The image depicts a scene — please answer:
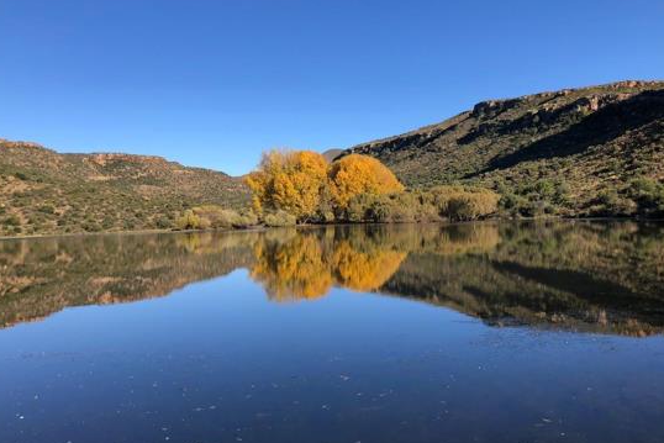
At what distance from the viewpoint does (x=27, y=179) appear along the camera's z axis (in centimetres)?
7588

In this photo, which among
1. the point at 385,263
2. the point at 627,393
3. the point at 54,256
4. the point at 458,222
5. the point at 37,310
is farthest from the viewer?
the point at 458,222

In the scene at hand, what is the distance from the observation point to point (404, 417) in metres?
7.87

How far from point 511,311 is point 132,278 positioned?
17.1 m

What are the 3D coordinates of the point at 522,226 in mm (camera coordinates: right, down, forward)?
(18526, 484, 52872)

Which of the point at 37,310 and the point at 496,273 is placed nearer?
the point at 37,310

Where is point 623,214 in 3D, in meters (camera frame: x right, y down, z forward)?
(30.96, -0.78, 57.67)

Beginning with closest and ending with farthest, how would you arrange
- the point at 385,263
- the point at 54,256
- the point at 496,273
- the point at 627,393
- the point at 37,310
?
the point at 627,393 < the point at 37,310 < the point at 496,273 < the point at 385,263 < the point at 54,256

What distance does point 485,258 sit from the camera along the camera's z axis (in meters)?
26.5

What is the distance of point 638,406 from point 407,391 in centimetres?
339

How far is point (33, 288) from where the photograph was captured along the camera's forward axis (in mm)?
22498

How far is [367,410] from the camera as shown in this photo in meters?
8.24

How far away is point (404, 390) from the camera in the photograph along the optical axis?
9.07m

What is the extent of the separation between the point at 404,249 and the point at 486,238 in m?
9.43

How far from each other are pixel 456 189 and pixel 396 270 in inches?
1829

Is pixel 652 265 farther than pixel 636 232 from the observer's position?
No

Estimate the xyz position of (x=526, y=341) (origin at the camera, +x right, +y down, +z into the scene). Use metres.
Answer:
(4.23, 2.61, 11.84)

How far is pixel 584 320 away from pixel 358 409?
7.75 metres

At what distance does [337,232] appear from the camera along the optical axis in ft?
175

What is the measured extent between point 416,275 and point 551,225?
34871 millimetres

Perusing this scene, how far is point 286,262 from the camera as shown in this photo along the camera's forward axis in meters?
28.4

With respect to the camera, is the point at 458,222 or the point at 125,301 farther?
the point at 458,222

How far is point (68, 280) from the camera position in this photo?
952 inches
